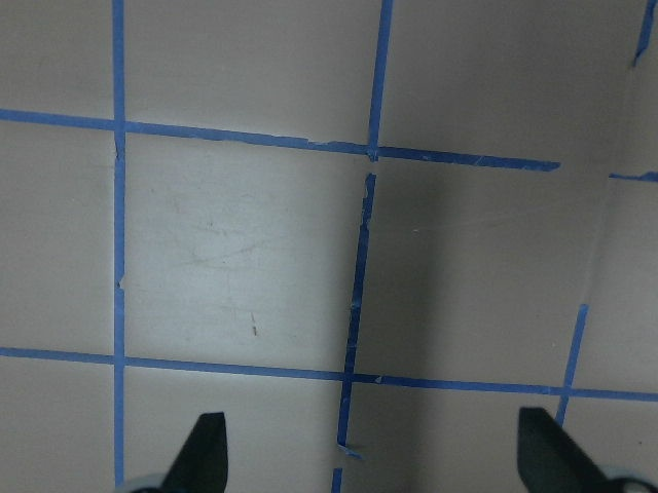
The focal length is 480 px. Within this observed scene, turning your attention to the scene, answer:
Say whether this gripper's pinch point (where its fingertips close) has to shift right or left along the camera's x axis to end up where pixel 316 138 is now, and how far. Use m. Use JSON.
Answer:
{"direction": "left", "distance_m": 0.028}

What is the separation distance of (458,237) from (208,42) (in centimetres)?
30.3

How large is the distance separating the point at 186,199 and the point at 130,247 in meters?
0.076

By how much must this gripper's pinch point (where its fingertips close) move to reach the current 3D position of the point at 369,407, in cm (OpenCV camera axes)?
(2.9, 11.7, 36.2)

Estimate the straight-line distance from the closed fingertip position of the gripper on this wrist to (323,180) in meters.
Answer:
0.331

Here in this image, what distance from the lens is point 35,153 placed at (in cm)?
45.3

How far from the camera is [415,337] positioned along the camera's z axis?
50.6 cm

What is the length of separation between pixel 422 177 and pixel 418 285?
0.111 m

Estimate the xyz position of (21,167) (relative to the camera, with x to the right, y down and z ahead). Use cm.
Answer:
(-29.8, -7.7, 45.5)

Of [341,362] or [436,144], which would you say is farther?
[341,362]

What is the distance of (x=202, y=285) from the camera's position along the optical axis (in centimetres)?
48.6

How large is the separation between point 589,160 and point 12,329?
0.608 meters

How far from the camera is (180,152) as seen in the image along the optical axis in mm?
457

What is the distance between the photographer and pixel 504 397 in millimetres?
525

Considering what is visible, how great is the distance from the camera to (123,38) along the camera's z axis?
0.433 m

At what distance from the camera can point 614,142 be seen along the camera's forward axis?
1.533 ft

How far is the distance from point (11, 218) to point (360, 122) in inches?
13.88

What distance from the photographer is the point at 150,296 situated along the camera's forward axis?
1.599ft

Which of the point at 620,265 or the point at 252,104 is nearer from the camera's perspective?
the point at 252,104

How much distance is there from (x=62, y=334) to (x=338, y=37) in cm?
40.6

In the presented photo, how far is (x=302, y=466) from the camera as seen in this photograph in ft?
1.757

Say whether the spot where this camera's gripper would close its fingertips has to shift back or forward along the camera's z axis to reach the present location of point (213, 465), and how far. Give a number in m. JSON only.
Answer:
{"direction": "back", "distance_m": 0.030}

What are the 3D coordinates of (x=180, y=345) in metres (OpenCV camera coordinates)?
(-0.159, 0.102, 0.500)

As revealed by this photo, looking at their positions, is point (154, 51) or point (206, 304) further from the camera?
point (206, 304)

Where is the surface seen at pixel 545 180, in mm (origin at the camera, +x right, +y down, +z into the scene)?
(212, -68, 473)
